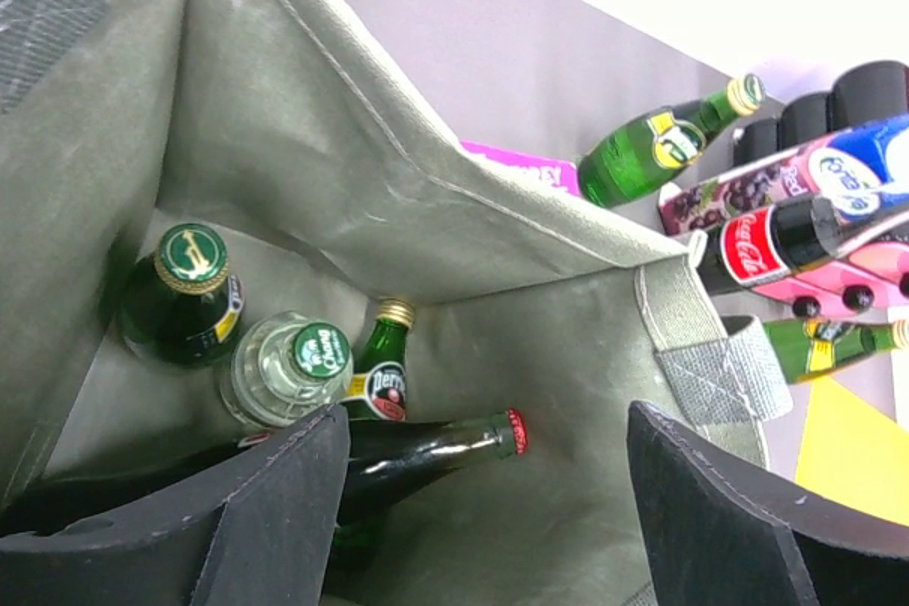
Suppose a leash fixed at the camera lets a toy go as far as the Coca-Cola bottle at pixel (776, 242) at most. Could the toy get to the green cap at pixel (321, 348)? Yes.
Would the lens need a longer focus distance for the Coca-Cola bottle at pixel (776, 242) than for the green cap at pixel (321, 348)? Yes.
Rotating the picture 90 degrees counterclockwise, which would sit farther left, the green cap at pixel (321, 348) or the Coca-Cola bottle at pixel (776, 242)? The Coca-Cola bottle.
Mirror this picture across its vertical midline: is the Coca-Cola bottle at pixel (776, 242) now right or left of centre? Left.
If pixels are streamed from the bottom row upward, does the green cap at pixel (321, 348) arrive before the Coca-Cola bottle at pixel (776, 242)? Yes.
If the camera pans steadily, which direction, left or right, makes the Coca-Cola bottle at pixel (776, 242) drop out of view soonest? Left.
